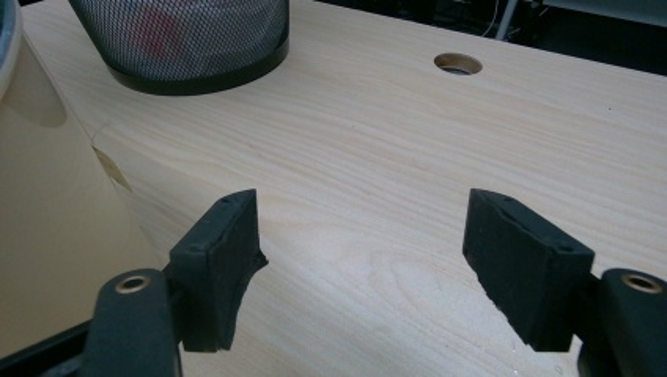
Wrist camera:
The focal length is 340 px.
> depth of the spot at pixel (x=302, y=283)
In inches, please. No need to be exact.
7 in
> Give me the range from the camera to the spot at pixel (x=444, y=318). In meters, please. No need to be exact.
0.17 m
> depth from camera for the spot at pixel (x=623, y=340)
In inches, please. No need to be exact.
2 in
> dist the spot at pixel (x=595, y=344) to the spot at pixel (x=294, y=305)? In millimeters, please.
134 mm
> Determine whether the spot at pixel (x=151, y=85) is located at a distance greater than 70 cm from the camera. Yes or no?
no
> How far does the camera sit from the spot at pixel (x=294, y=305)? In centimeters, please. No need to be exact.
17 cm
